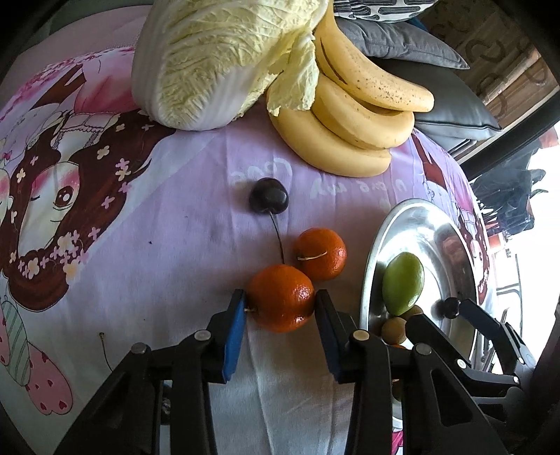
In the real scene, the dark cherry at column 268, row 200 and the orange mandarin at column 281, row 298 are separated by 2.6 inches, point to point.
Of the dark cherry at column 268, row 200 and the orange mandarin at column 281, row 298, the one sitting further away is the dark cherry.
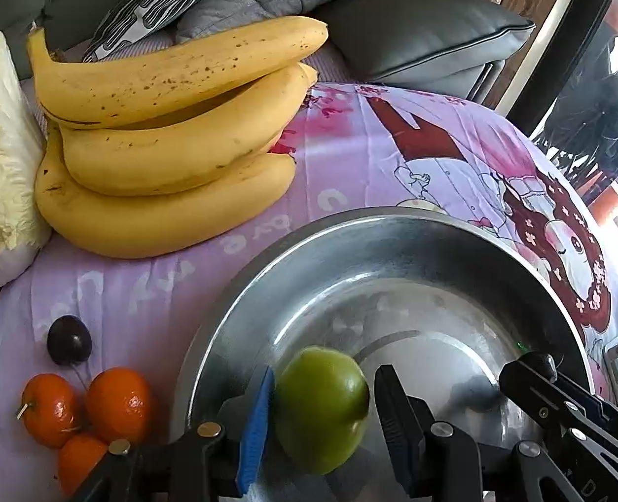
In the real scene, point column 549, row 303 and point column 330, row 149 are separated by 7.8 inches, point to point.
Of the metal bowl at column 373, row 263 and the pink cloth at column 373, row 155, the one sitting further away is the pink cloth.
